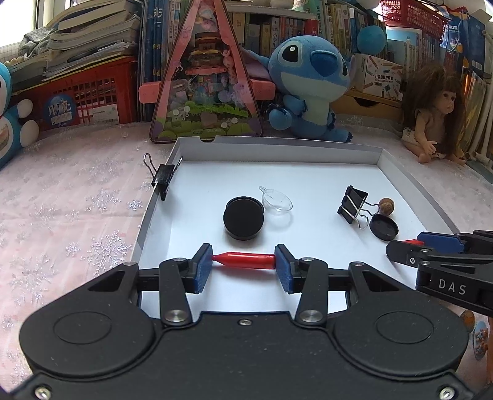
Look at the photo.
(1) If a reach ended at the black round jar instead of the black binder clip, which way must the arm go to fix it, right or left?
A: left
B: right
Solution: B
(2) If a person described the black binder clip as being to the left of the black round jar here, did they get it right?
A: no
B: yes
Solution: A
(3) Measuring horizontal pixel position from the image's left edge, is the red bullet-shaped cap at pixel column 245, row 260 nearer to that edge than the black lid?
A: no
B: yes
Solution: B
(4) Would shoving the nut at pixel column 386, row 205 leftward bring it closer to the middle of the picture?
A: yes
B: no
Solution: A
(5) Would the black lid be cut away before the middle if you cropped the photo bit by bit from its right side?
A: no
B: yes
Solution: B
